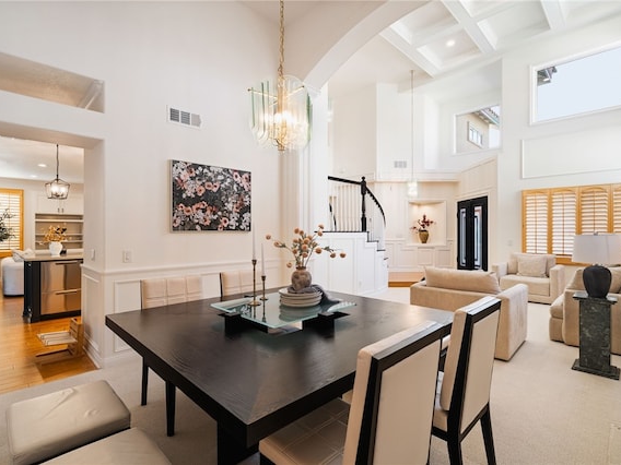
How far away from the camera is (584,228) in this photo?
6201 mm

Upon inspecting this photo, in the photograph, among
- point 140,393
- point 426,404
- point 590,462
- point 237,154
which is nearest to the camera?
point 426,404

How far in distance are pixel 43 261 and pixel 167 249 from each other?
8.55 feet

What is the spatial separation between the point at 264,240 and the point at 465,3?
17.4 feet

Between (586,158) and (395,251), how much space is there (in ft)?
14.7

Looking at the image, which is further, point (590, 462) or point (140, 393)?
point (140, 393)

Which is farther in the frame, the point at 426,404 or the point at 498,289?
the point at 498,289

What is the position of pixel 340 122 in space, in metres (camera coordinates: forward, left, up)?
(9.69, -0.88, 3.26)

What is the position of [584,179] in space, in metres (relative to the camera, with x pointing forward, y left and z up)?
(6.28, -5.18, 1.00)

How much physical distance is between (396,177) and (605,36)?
470cm

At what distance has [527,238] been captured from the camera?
6919 mm

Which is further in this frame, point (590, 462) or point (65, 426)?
point (590, 462)

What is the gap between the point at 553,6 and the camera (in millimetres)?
5760

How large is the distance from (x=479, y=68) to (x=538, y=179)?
3.01 meters

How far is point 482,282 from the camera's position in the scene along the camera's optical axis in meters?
3.48

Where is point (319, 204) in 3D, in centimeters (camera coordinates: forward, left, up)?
(481, -13, 41)

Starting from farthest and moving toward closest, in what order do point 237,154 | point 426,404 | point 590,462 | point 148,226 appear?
1. point 237,154
2. point 148,226
3. point 590,462
4. point 426,404

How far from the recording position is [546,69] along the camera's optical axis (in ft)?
22.8

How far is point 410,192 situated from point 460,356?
23.7ft

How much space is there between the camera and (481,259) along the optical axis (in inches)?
319

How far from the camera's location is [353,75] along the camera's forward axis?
8.43 metres

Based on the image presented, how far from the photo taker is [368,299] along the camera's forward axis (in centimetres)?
271

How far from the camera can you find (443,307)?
369cm
